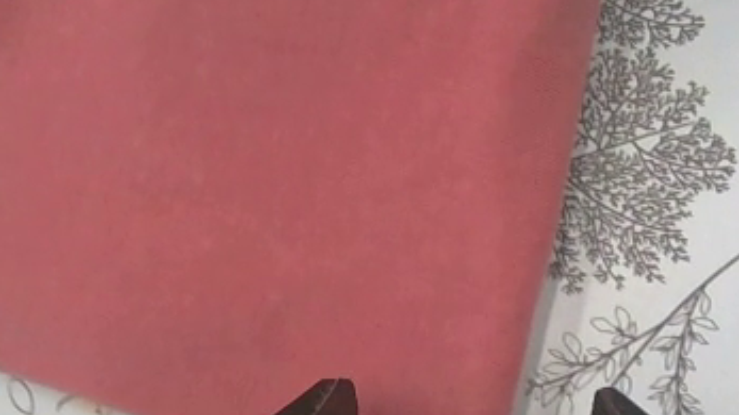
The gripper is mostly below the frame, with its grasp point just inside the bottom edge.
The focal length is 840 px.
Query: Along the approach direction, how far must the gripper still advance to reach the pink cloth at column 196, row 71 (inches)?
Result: Roughly 3.0 in.
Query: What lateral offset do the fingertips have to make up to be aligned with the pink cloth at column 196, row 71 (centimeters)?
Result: Roughly 6.1 cm to the left.
